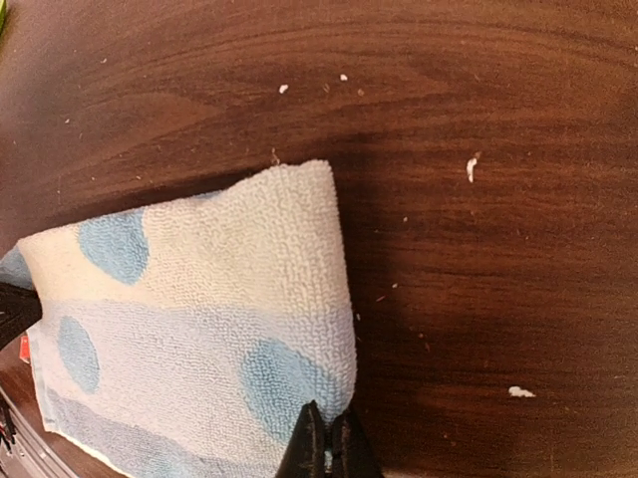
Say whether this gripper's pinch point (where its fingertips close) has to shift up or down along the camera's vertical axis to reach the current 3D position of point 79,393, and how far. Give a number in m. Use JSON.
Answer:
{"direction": "down", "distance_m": 0.037}

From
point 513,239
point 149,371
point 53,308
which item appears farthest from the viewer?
point 53,308

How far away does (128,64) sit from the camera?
140mm

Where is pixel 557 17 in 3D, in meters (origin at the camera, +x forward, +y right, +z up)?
(0.074, 0.075, 0.070)

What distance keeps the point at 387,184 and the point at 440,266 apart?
28 mm

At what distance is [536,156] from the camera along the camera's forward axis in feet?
0.266

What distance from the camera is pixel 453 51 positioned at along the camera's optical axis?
0.288ft

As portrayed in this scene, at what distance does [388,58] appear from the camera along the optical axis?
95 millimetres

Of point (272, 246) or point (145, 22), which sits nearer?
point (272, 246)

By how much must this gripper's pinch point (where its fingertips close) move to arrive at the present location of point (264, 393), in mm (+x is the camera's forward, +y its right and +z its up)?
(5, -20, 6)

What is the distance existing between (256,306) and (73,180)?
15.1 cm

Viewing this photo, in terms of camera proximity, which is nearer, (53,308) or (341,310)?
(341,310)

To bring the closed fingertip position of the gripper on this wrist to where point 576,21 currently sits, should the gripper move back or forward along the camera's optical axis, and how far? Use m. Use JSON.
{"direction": "back", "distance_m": 0.020}

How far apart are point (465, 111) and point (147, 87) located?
13.6 centimetres

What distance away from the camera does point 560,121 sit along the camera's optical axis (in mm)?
77

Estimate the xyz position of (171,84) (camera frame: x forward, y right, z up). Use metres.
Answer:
(0.127, -0.066, 0.067)

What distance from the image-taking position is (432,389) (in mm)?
93

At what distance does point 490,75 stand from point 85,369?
0.726 feet

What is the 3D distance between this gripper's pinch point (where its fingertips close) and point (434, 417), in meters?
0.033

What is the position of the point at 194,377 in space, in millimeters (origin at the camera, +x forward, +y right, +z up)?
(110, -47, -51)

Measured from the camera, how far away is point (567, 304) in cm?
7.8

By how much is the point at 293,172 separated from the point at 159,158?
0.256 ft

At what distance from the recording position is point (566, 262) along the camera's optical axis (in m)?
0.078

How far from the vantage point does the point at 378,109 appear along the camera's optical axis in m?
0.097

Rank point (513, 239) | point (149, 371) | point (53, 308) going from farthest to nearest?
point (53, 308) → point (149, 371) → point (513, 239)

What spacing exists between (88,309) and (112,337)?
2.2 centimetres

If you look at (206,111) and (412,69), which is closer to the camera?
(412,69)
